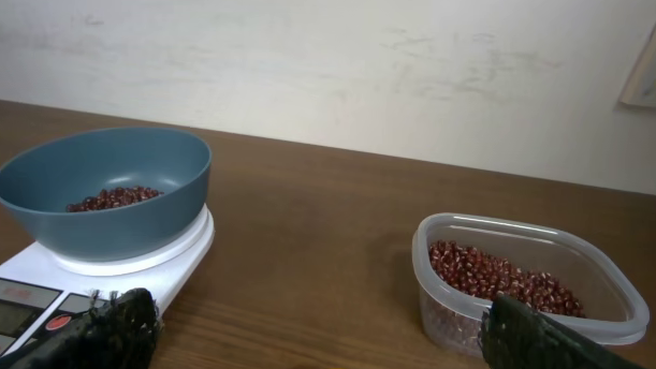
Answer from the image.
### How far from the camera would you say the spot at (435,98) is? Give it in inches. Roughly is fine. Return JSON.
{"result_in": 22}

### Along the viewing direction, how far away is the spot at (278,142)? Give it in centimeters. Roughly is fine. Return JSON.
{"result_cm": 64}

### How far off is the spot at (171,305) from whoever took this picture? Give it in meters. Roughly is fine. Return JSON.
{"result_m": 0.30}

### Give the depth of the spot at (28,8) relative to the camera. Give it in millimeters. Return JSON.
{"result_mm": 615}

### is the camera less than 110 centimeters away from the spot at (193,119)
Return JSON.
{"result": true}

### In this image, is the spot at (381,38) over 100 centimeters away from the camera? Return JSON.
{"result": false}

